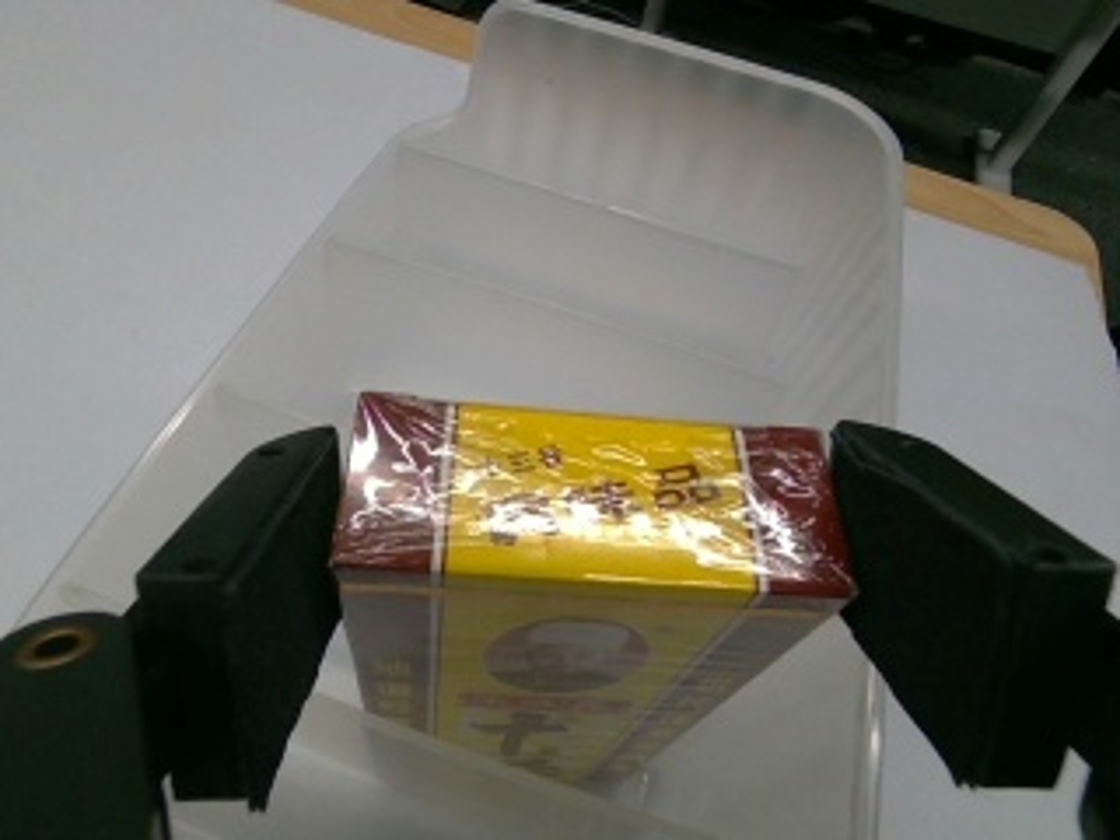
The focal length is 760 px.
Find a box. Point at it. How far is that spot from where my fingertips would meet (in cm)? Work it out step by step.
Where the fingertips would meet: pixel (580, 463), depth ≈ 11.2 cm
Box: pixel (589, 558), depth ≈ 7.2 cm
Forward = object depth − fingertip depth = 7.2 − 11.2 = -4.0 cm
Right of the fingertips ≈ -0.2 cm
Down from the fingertips ≈ 0.7 cm
Straight-line distance = √(forward² + right² + down²) = √((-4.0)² + (-0.2)² + 0.7²) = 4.1 cm
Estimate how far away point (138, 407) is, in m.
0.237
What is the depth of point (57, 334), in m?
0.249
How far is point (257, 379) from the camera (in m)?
0.183
